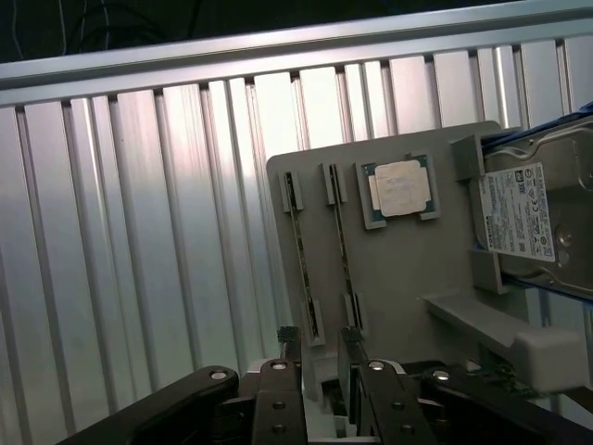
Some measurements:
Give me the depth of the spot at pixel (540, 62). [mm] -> 325 millimetres
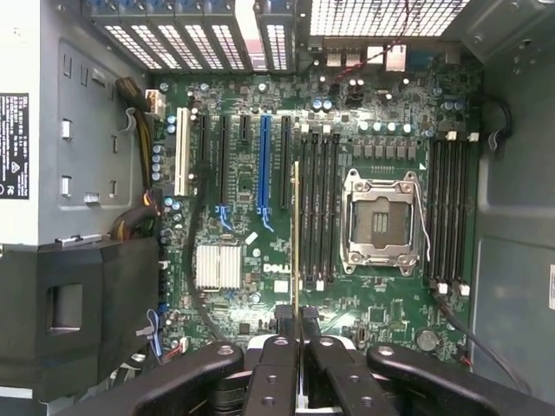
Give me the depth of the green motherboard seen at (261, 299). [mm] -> 346 millimetres
